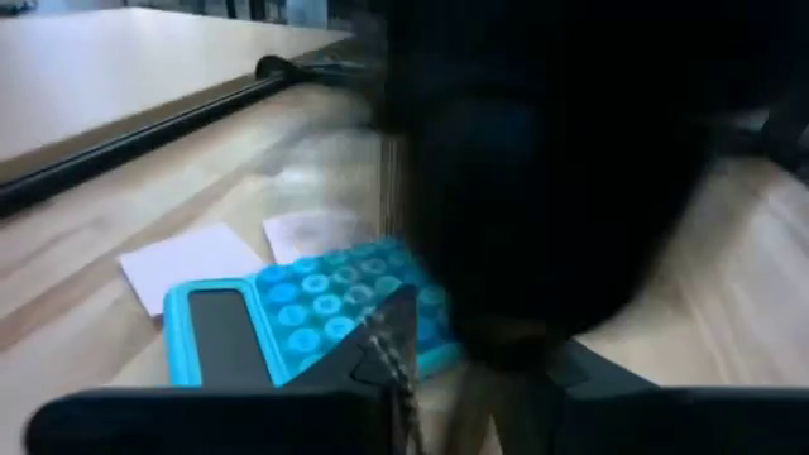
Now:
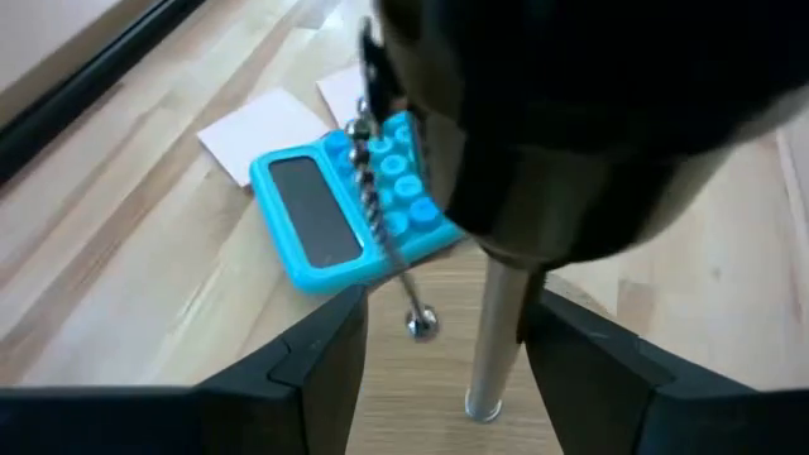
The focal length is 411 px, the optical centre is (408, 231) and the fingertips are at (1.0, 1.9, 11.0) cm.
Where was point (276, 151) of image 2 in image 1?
[202, 280]
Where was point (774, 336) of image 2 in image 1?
out of view
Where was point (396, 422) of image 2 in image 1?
out of view
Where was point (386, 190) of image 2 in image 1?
[314, 330]
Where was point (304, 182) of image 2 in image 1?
[224, 315]
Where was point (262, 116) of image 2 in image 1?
[196, 247]
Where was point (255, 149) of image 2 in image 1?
[179, 277]
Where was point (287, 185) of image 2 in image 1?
[204, 316]
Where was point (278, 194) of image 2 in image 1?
[191, 323]
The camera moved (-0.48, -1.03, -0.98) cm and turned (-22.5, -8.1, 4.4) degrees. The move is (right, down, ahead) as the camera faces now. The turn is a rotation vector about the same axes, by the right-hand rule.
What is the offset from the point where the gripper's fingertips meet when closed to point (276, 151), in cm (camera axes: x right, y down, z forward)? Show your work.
Match in image 1: (202, 280)
Lens distortion: small
With the camera's turn undone = (202, 280) rotated by (22.5, 8.1, -4.4) degrees = (265, 131)
Parallax in y = 131 - 151 = -20 px
Pixels from centre = 131 - 231 = -100 px
Depth = (focal length * move down - pixels from centre * move ahead) / parallax = (411 * (-1.03) - (-100) * (-0.98)) / (-20) = (-423.33 - 98) / (-20) = -521.33 / (-20) = 26.1 cm
Right of the camera = (x - centre x) * depth / focal length = (276 - 408) * 26.1 / 411 = -8.4 cm
Down from the camera = (y - centre y) * depth / focal length = (151 - 231) * 26.1 / 411 = -5.1 cm
From the fingertips = (right, down, depth) - fingertips = (-8.4, -5.1, 26.1) - (1.0, 1.9, 11.0) = (-9.4, -7.0, 15.1) cm
Between the fingers? no
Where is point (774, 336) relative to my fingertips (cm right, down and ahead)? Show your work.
Match in image 1: out of view, so can't triangulate
Depth ≈ 20.0 cm
Right of the camera ≈ 18.1 cm
Down from the camera ≈ 5.2 cm
From the fingertips = (right, down, depth) - fingertips = (18.1, 5.2, 20.0) - (1.0, 1.9, 11.0) = (17.1, 3.3, 9.0) cm
Between the fingers? no
